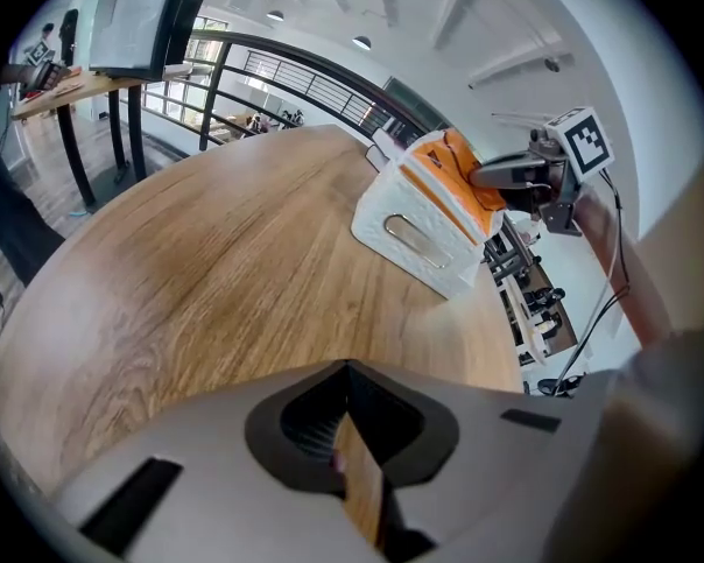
Along the camera's viewing axis, point <220, 210> is 14.8 cm out.
Measured point to point, the white plastic container at <412, 240> and point <280, 204> are 18.1 cm apart.
The segment joining point <310, 288> and point <322, 180> has a length of 21.6 cm.
From the lens, the white plastic container at <412, 240> is about 23.3 cm away.
In camera coordinates, point <322, 180> has a depth of 27.9 cm.
As for point <258, 222> and point <368, 163>, the farther away is point <368, 163>.
